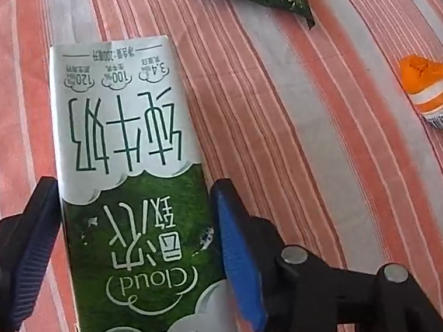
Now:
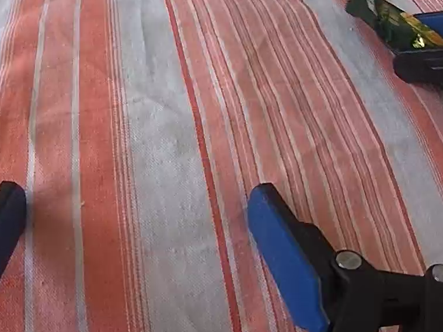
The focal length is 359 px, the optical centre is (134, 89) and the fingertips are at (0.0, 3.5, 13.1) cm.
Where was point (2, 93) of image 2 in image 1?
out of view
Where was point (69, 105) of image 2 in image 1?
[18, 117]
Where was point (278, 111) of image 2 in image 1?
[197, 106]
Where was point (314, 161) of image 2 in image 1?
[231, 149]
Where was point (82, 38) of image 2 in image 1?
[21, 48]
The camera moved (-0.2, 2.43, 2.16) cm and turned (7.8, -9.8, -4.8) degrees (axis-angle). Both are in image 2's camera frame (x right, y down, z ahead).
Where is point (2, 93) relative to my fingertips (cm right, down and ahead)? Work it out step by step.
Same point in image 1: out of view, so can't triangulate
Estimated depth ~ 14.3 cm
Right of the camera ~ -5.5 cm
Down from the camera ~ 0.2 cm
From the fingertips = (right, down, depth) - fingertips = (-5.5, 0.2, 14.3) - (0.0, 3.5, 13.1) = (-5.5, -3.3, 1.2) cm
If I closed now, would that point be between the fingertips? no
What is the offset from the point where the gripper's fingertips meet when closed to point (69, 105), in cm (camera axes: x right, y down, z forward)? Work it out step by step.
Same point in image 1: (18, 117)
Lens distortion: small
With the camera's turn undone = (18, 117) rotated by (-7.8, 9.8, 4.8) degrees = (78, 158)
Disparity in y = 158 - 105 = 53 px
Pixels from centre = 158 - 89 = 69 px
Depth = (focal length * move down - pixels from centre * move ahead) / disparity = (359 * 2.43 - 69 * 2.16) / 53 = (872.37 - 149.04) / 53 = 723.33 / 53 = 13.6 cm
Right of the camera = (x - centre x) * depth / focal length = (69 - 134) * 13.6 / 359 = -2.5 cm
Down from the camera = (y - centre y) * depth / focal length = (105 - 89) * 13.6 / 359 = 0.6 cm
From the fingertips = (right, down, depth) - fingertips = (-2.5, 0.6, 13.6) - (0.0, 3.5, 13.1) = (-2.5, -2.9, 0.5) cm
If I closed now, would that point be between the fingertips? no
